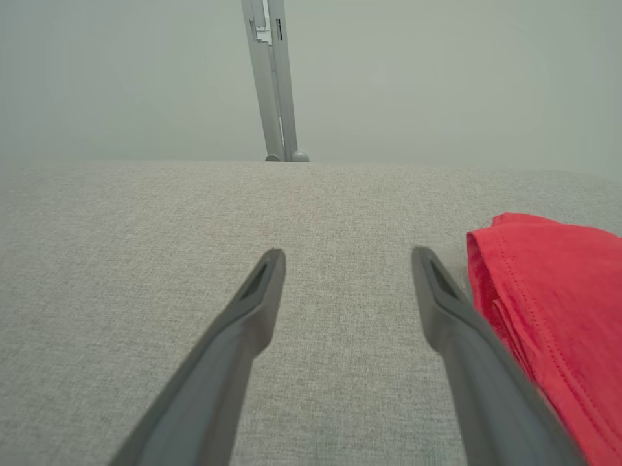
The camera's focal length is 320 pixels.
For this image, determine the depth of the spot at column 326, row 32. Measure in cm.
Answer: 59.6 cm
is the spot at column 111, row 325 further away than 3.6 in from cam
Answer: Yes
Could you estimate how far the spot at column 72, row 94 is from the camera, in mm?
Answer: 737 mm
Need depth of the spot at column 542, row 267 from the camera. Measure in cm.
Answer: 17.0 cm
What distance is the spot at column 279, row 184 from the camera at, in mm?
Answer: 359 mm
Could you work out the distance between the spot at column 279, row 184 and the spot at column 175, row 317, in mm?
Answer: 188 mm
